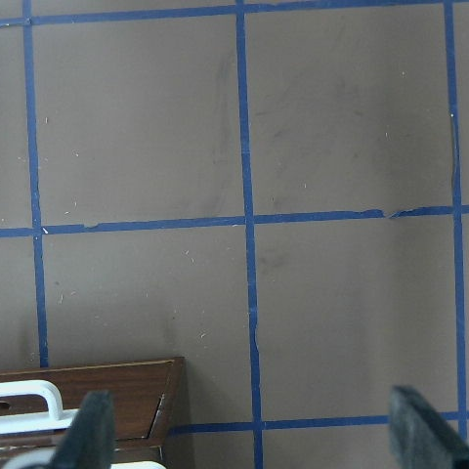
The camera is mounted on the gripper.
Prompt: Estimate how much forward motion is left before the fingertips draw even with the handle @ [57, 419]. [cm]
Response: 21.1cm along the approach axis.

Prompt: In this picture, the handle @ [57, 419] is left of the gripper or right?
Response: Left!

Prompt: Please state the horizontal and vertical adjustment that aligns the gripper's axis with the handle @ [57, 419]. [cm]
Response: It's 14.7cm left and 12.1cm down in the gripper's frame.

